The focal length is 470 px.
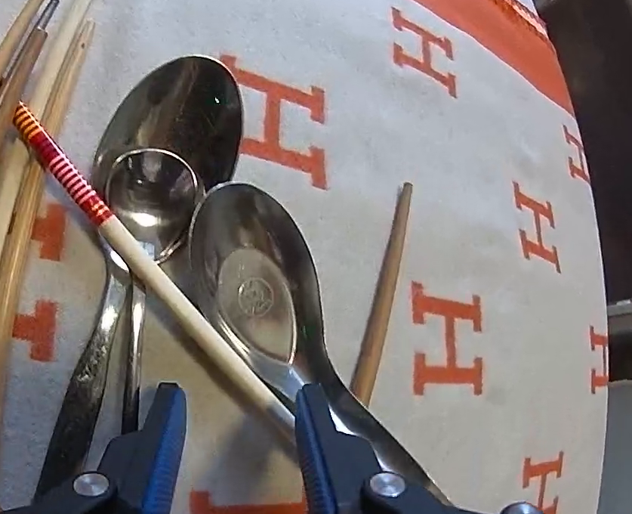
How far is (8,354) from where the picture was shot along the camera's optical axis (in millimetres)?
100

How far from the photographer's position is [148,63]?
142mm

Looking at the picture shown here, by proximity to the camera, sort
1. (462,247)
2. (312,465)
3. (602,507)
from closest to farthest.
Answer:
(312,465) < (462,247) < (602,507)

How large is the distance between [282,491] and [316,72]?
159mm

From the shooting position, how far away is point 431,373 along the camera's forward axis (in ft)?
0.593

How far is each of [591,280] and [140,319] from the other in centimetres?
29.6

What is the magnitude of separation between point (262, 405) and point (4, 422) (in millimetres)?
75

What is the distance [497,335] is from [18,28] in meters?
0.230

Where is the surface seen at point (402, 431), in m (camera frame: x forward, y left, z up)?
(0.167, -0.035, -0.066)

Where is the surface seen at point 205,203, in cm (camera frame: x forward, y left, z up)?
(12.7, 3.1, 1.5)

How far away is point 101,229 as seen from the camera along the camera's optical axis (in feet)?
0.379

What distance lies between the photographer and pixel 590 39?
60.2cm

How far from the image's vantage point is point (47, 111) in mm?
118

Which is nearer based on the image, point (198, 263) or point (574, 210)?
point (198, 263)

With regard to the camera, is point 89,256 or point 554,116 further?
point 554,116

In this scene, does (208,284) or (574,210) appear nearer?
(208,284)

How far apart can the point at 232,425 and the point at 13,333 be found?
0.070m

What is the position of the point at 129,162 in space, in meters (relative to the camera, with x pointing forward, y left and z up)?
(0.118, 0.050, 0.026)

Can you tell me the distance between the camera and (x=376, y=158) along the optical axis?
0.189 meters

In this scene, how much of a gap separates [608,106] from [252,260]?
0.685m

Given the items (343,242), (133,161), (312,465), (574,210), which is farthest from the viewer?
(574,210)

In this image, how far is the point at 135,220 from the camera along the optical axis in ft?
0.399

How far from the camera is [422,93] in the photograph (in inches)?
8.60
